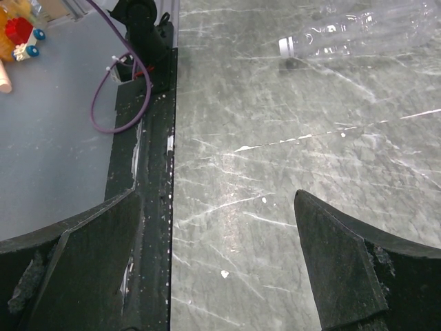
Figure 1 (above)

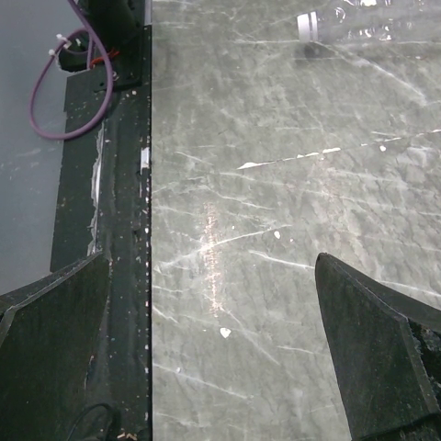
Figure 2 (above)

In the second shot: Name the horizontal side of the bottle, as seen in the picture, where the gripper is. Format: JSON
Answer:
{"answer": "left"}
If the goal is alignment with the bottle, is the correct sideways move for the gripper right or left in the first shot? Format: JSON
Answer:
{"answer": "right"}
